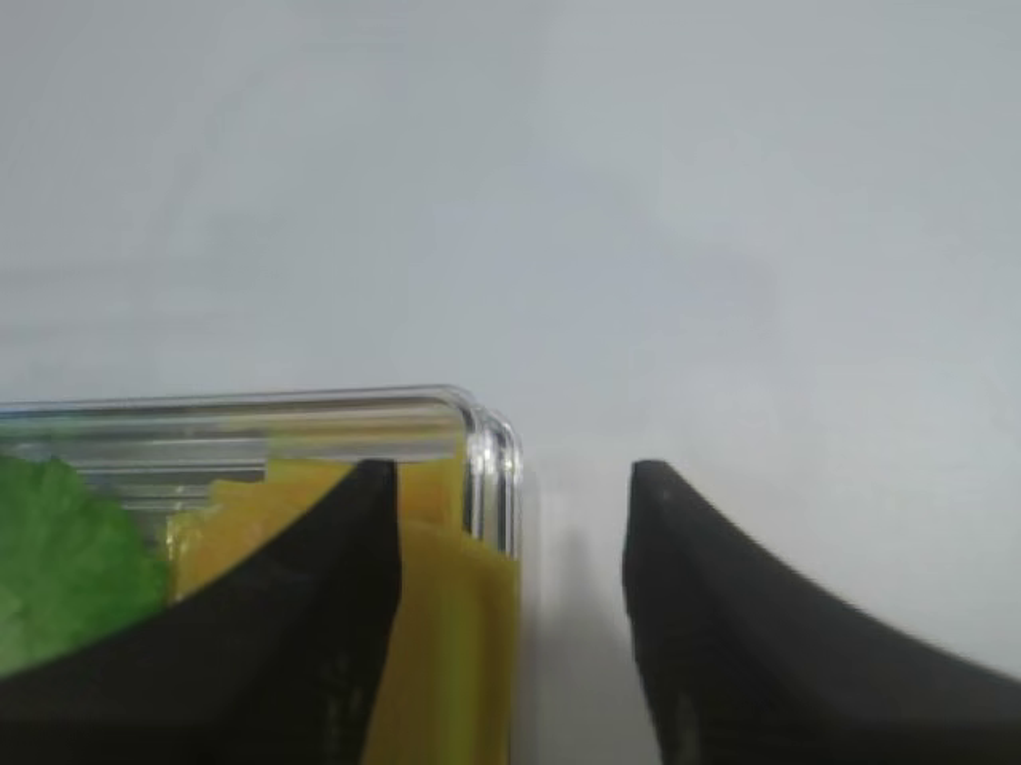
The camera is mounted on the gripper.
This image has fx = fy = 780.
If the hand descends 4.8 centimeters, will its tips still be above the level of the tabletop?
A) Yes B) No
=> A) Yes
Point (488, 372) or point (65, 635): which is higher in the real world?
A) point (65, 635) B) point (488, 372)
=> A) point (65, 635)
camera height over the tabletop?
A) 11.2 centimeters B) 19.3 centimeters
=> B) 19.3 centimeters
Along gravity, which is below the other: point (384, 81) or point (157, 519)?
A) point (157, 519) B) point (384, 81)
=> B) point (384, 81)
